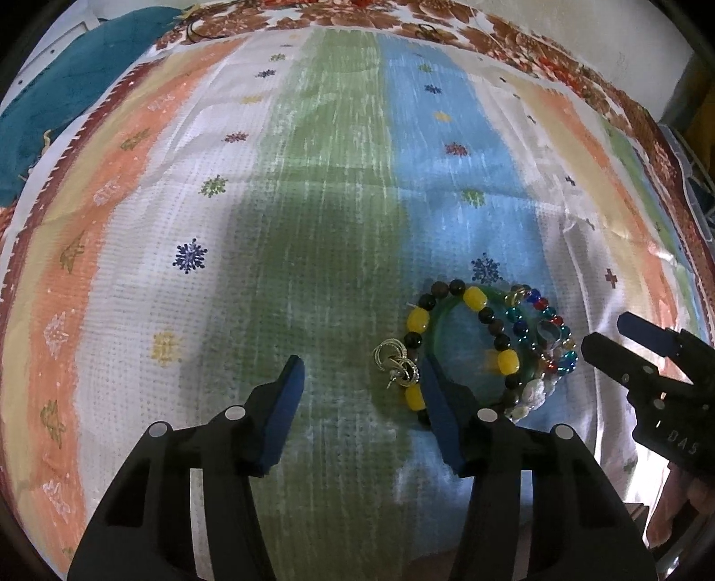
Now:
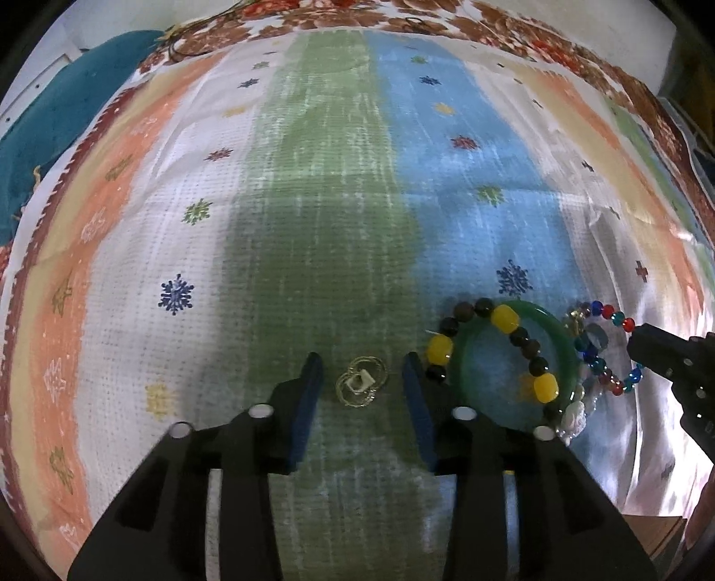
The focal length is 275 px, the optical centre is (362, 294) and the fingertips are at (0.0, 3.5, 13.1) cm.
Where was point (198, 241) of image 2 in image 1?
[213, 211]
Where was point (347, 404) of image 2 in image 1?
[335, 359]
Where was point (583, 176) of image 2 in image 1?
[564, 189]
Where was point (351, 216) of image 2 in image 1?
[351, 202]
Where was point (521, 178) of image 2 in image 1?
[503, 185]
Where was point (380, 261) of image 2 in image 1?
[373, 241]
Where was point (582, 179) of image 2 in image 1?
[563, 192]
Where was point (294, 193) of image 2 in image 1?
[302, 179]
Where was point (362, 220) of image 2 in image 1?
[360, 207]
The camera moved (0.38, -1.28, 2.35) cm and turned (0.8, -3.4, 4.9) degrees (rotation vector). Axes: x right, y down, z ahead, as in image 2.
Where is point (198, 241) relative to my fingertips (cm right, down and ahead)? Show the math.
Same point in image 1: (213, 211)
Lens distortion: large, but it has little effect on this depth
With the camera's turn undone = (213, 211) rotated by (-0.8, 3.4, -4.9) degrees = (228, 229)
Shift in x = 228 - 198 = 30 px
Pixels from centre = 228 - 362 = -134 px
Depth = (focal length * move right - pixels from centre * move ahead) / shift = (275 * 0.38 - (-134) * 2.35) / 30 = (104.5 - (-314.9)) / 30 = 419.4 / 30 = 14.0 cm
Right of the camera: about -9.7 cm
Down from the camera: about -3.2 cm
From the fingertips = (right, down, depth) - fingertips = (-9.7, -3.2, 14.0) - (0.0, 3.5, 13.1) = (-9.7, -6.7, 0.9) cm
Between the fingers? no
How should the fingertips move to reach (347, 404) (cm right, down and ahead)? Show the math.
Same point in image 1: (335, 359)
Lens distortion: too large to triangulate
Depth: about 11.2 cm
Right of the camera: about -0.6 cm
Down from the camera: about 4.7 cm
From the fingertips = (right, down, depth) - fingertips = (-0.6, 4.7, 11.2) - (0.0, 3.5, 13.1) = (-0.6, 1.2, -1.9) cm
Between the fingers? yes
